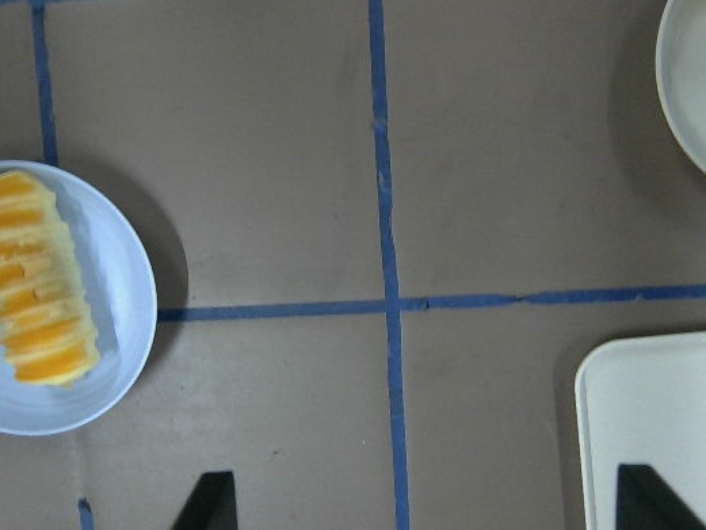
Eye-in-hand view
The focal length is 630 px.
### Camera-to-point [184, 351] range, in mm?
The camera is 481 millimeters from point [184, 351].

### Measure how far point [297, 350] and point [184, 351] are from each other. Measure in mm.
About 86 millimeters, straight-line.

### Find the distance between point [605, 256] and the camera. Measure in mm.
About 444 millimeters.

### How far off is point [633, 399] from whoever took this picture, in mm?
I'd say 451 millimeters.

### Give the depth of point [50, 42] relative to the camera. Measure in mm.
The camera is 459 millimeters from point [50, 42].

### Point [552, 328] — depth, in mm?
Looks like 454 millimeters.

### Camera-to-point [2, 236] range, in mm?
Roughly 432 millimeters.

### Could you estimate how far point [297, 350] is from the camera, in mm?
Roughly 473 millimeters.

